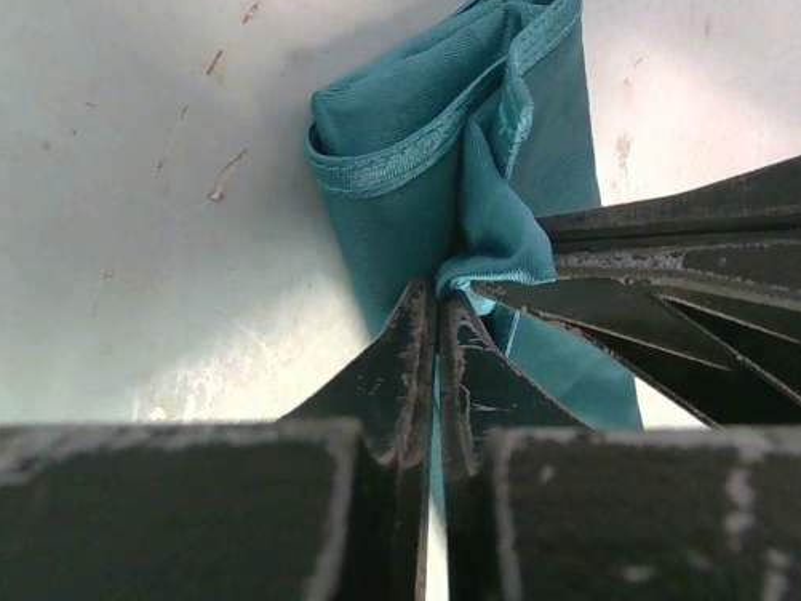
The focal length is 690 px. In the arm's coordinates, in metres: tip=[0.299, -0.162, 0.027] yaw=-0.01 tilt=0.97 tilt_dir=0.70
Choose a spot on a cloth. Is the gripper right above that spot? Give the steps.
Cloth: at (451, 152)
Spot straight below the gripper: (376, 277)
Gap right in the picture ~ 0.007 m
Gap up in the picture ~ 0.031 m
Picture right, in the arm's axes = (cos(yaw), sin(yaw)) = (cos(-0.01), sin(-0.01)) = (1.000, -0.010)
Picture up, in the arm's axes = (-sin(yaw), cos(yaw)) = (0.010, 1.000)
Move = gap right * picture right + gap up * picture up = 0.007 * (1.000, -0.010) + 0.031 * (0.010, 1.000) = (0.007, 0.031) m
Target = tip + move = (0.299, -0.162) + (0.007, 0.031) = (0.306, -0.131) m
Length of the move = sqrt(0.007**2 + 0.031**2) = 0.032 m
Lined up (within 0.02 m)? 0.032 >= 0.02, so no
